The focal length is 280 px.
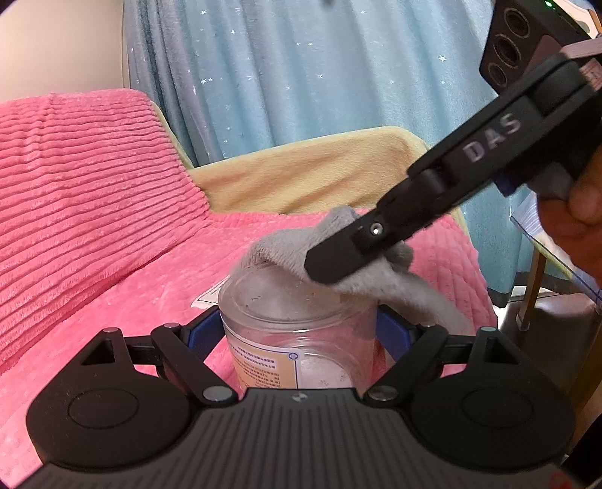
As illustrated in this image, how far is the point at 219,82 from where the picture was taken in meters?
0.727

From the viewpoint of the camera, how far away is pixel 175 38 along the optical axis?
60.2 cm

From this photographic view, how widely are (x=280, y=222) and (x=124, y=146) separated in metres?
0.391

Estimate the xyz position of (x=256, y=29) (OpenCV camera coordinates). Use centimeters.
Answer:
(-12.7, -61.3, 61.0)

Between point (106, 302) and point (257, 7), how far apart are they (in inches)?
31.95

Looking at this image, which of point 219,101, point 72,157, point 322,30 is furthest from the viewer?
point 219,101

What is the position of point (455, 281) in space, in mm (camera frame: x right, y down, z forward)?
(167, 38, 268)

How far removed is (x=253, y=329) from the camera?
0.106m

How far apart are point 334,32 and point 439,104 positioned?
1.055 feet

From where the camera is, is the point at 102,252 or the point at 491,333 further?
the point at 102,252

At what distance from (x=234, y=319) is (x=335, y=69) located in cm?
70.2

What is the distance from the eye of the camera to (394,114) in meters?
0.602

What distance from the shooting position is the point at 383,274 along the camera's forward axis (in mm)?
125

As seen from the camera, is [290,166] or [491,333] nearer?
[491,333]

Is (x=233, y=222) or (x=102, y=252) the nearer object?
(x=102, y=252)

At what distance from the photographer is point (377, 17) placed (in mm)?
491

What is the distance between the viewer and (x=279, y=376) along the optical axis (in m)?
0.109

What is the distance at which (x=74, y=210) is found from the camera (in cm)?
35.5

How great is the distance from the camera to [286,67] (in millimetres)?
638

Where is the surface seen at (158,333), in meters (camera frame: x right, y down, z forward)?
(-0.051, 0.031, 0.088)

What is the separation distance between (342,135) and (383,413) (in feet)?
1.809

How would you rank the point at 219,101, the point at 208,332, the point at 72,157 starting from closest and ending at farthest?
the point at 208,332 → the point at 72,157 → the point at 219,101

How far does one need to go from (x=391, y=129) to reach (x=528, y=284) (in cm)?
56.7
